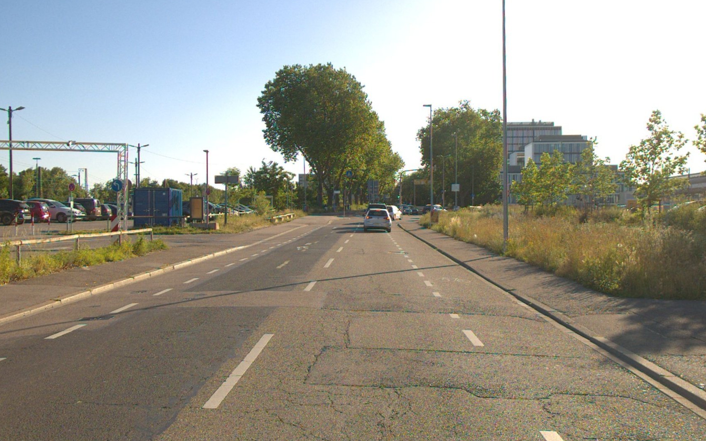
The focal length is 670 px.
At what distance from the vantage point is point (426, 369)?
637 centimetres

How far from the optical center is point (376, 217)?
141 ft

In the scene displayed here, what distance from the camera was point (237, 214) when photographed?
160 ft

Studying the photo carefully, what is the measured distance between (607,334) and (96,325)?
254 inches

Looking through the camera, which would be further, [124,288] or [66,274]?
[66,274]

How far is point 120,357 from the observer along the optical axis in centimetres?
676

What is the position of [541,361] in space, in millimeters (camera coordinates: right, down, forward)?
(1888, 1347, 6739)

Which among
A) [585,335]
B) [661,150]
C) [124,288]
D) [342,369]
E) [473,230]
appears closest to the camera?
[342,369]

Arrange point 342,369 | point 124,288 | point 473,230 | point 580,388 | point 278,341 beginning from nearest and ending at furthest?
point 580,388 → point 342,369 → point 278,341 → point 124,288 → point 473,230

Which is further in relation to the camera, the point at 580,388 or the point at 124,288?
the point at 124,288

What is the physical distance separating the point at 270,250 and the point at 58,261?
7.51 metres

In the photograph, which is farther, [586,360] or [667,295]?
[667,295]

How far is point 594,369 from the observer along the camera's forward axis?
255 inches

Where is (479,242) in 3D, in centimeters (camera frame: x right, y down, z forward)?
(498, 81, 2659)

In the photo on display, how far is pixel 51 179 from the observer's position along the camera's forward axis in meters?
59.8

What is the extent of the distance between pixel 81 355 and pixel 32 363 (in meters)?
0.48

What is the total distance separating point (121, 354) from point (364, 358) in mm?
2500

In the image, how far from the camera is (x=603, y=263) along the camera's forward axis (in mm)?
13742

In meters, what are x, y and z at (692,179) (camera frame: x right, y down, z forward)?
(15.55, -1.78, 30.81)

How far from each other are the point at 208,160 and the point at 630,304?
32.1 metres

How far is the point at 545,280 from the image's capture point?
45.7ft

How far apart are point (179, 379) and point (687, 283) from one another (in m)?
9.09

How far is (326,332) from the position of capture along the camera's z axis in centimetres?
816
